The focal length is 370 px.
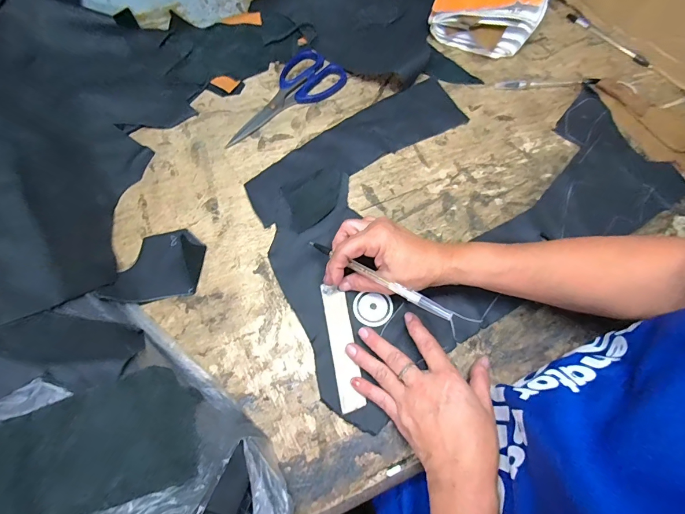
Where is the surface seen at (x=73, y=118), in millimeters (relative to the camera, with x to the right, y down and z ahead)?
(-302, -156, 411)

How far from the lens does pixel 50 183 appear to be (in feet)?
1.18

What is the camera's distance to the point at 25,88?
0.39 metres

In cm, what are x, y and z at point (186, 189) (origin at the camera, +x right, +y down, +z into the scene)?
(-18.2, -7.9, 42.7)

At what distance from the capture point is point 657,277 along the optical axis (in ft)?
0.97

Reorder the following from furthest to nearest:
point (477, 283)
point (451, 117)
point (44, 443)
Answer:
point (451, 117), point (477, 283), point (44, 443)

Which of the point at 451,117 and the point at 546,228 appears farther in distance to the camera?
the point at 451,117

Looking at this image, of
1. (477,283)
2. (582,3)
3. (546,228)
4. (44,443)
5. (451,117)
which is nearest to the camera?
(44,443)

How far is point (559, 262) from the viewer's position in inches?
12.61

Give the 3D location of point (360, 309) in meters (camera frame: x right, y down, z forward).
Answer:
(0.019, 0.054, 0.373)

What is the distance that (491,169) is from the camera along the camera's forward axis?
1.476 feet

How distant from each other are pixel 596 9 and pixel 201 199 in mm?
613

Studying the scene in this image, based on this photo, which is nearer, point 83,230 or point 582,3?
point 83,230

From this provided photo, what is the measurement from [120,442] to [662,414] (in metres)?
0.34

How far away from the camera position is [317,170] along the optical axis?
1.394ft

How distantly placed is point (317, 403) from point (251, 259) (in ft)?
0.53

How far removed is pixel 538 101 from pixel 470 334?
343mm

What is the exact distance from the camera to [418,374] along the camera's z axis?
31.4 cm

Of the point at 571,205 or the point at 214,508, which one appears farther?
the point at 571,205

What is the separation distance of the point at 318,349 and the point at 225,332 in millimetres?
93

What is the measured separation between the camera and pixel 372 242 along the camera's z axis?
334 mm

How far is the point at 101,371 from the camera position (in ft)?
0.89

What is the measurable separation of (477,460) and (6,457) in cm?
32.2
